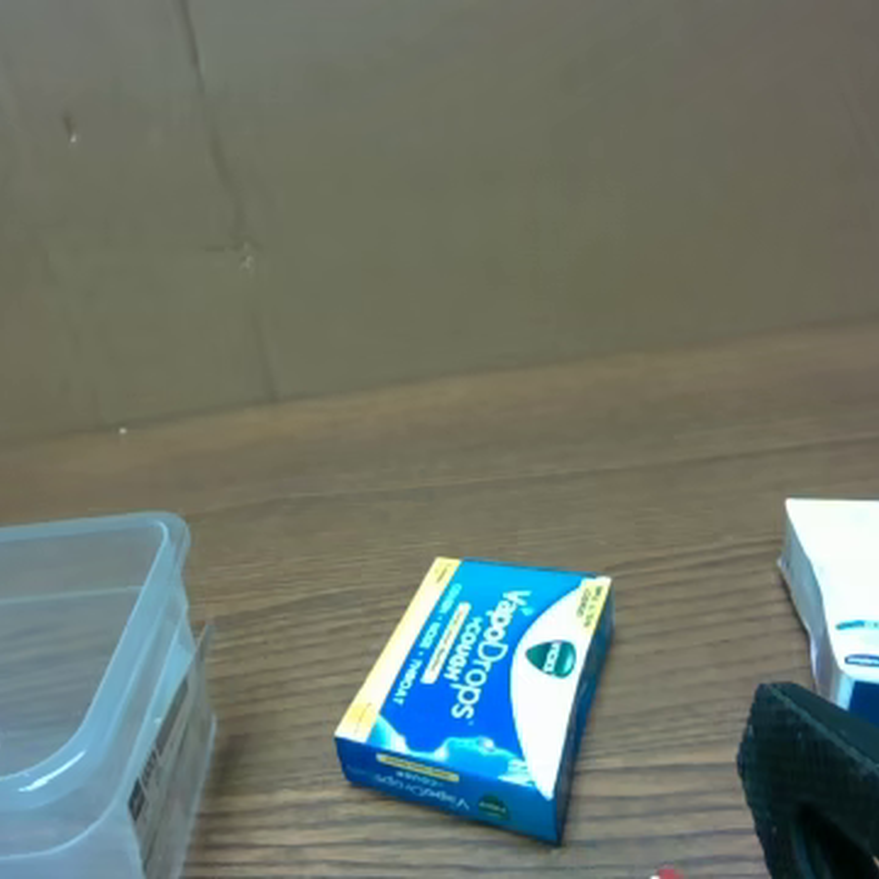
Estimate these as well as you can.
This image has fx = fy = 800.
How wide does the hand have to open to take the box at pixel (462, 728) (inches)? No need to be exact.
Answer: 3 in
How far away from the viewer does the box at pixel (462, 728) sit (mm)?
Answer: 283 mm
